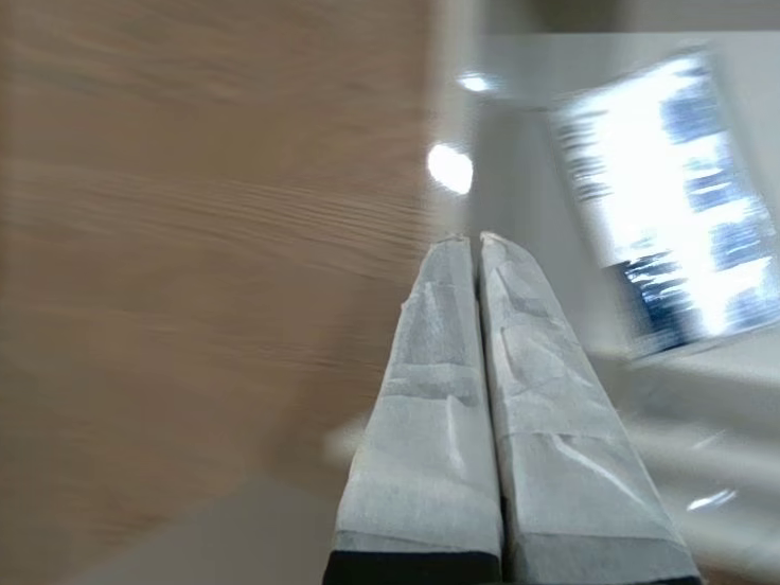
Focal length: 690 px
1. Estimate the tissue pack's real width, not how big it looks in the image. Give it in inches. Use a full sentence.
The real width of the tissue pack is roughly 4.3 inches.
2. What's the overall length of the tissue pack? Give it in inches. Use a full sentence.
Physically, the tissue pack is about 7.3 inches in length.
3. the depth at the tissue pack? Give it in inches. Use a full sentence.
From where the picture was taken, the tissue pack is about 17.9 inches away.
